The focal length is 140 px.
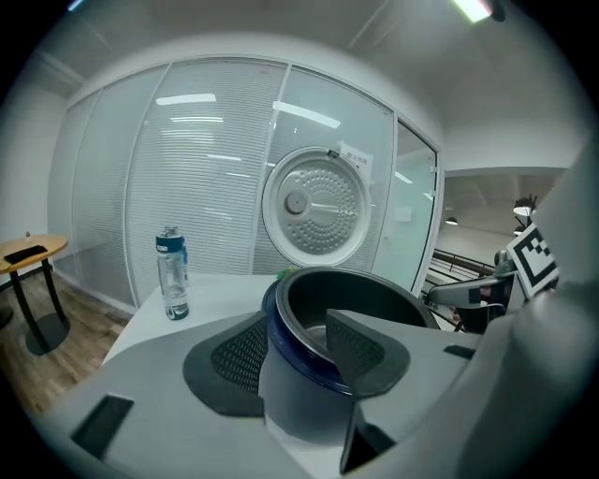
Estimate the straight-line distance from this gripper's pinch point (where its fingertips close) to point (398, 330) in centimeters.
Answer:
6.8

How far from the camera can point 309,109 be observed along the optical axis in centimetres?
83.3

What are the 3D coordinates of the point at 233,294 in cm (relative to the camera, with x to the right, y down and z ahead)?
(-24.3, 20.2, 49.3)

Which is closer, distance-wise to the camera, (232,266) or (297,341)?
(297,341)

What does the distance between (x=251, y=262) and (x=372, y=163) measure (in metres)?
1.255

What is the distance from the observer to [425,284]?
1565mm

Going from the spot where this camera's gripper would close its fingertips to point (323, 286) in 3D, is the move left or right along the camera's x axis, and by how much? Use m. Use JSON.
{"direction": "right", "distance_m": 0.043}

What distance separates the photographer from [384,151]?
1025mm

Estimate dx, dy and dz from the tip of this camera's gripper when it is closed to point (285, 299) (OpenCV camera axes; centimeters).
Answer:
(-2.2, 1.8, 5.5)

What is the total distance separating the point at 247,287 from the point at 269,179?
1.544 feet

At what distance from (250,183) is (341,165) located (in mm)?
723

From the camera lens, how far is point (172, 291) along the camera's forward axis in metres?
0.290

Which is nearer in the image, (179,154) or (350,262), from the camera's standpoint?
(179,154)

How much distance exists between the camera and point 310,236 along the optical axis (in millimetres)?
301

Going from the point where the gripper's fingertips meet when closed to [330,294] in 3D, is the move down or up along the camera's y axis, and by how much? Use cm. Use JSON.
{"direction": "down", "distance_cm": 5.5}

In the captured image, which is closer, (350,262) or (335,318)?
(335,318)

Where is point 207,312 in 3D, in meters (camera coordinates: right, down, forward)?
(-0.278, 0.219, 0.367)

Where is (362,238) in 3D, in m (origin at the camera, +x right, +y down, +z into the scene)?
(0.164, -0.008, 0.337)

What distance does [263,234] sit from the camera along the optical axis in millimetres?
945

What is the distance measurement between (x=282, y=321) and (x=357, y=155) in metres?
1.238

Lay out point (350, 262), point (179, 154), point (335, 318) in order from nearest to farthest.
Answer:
point (335, 318), point (179, 154), point (350, 262)

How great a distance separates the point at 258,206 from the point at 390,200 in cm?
113.9

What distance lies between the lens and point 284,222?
0.275 meters

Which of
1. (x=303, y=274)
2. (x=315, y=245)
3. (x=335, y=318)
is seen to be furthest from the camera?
(x=315, y=245)

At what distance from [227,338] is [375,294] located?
28.1 centimetres

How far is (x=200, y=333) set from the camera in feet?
0.204

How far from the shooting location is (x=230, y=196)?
844 mm
